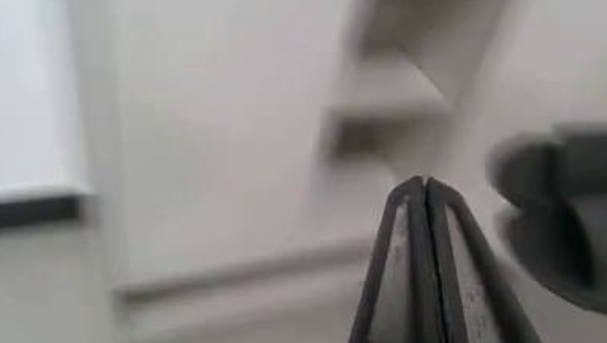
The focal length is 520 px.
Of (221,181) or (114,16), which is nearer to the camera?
(114,16)

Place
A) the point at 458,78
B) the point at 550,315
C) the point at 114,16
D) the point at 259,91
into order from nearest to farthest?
the point at 114,16 < the point at 259,91 < the point at 458,78 < the point at 550,315

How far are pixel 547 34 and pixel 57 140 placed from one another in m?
0.587

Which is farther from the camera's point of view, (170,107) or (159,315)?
(159,315)

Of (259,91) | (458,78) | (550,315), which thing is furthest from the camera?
(550,315)

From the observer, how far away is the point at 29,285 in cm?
70.7

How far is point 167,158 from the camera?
47.7cm

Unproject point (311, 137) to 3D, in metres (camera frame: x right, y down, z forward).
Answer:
(0.009, -0.034, 0.538)

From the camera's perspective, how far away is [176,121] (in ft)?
1.499

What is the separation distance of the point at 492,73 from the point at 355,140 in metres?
0.324

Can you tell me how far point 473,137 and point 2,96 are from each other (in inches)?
21.22

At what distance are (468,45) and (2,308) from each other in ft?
2.142

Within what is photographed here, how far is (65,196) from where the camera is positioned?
2.399 feet

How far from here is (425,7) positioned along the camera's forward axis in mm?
676

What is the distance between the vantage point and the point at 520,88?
0.583m

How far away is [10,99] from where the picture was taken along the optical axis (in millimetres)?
629

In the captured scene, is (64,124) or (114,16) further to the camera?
(64,124)

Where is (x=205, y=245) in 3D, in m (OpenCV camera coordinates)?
(-0.105, 0.081, 0.577)

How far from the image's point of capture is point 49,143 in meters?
0.679

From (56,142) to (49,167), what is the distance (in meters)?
0.039

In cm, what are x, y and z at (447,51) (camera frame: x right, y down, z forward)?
(18.1, -15.0, 64.5)

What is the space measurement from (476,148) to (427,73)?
124mm

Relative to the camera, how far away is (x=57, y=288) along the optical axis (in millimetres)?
712
